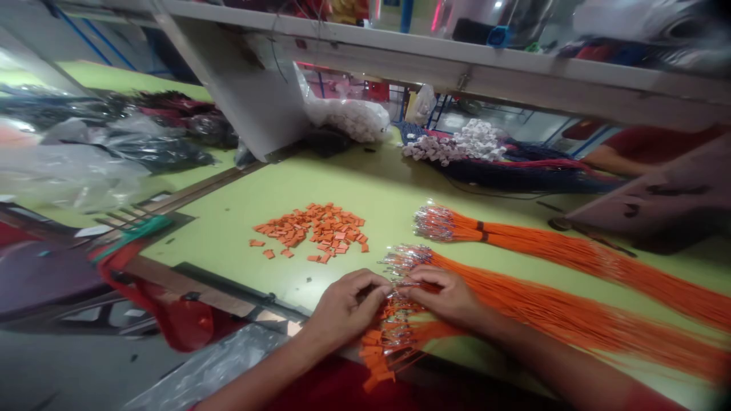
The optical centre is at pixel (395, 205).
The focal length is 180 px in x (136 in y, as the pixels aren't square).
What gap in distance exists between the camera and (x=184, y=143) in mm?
485

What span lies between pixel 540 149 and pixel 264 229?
3.078 feet

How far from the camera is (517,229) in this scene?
1.337 ft

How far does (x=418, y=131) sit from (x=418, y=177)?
13.55 inches

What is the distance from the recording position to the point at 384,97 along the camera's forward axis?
3.507m

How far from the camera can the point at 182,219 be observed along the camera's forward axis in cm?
37.2

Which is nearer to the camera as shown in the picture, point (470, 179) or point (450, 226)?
point (450, 226)

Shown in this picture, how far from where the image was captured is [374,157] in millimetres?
641

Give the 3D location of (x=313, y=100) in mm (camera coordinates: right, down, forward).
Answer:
(-269, -461, 598)

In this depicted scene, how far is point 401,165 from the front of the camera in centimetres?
61.5

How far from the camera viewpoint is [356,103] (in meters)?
0.602

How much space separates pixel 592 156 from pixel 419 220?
975 millimetres

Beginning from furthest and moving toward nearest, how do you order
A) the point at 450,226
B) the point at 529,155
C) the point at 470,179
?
the point at 529,155 → the point at 470,179 → the point at 450,226

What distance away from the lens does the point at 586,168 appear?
0.670 m

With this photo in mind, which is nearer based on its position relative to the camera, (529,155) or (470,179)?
(470,179)

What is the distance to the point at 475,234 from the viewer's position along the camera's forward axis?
38.6 centimetres

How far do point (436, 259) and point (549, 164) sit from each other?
65.5 cm

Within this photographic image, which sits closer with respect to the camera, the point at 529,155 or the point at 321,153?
the point at 321,153

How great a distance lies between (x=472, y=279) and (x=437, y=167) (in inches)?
17.53

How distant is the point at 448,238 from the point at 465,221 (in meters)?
0.081

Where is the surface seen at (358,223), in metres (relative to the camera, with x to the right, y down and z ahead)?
(-0.082, 0.051, 0.396)

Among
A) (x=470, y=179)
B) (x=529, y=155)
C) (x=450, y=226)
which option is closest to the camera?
(x=450, y=226)

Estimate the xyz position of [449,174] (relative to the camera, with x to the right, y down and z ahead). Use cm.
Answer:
(17.4, -13.1, 58.0)
